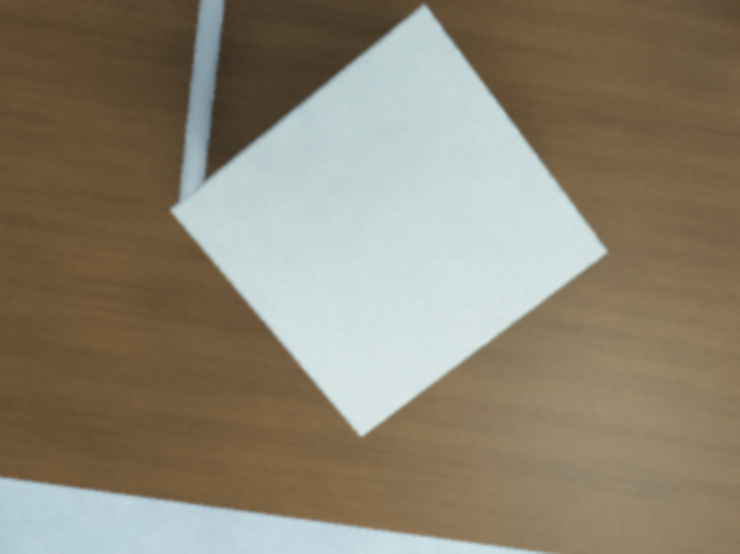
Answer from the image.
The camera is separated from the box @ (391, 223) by 20.7 cm.
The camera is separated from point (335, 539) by 29.9 cm.
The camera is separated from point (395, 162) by 20.4 cm.
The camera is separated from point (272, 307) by 21.2 cm.
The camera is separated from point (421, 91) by 20.1 cm.
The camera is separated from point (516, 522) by 29.3 cm.
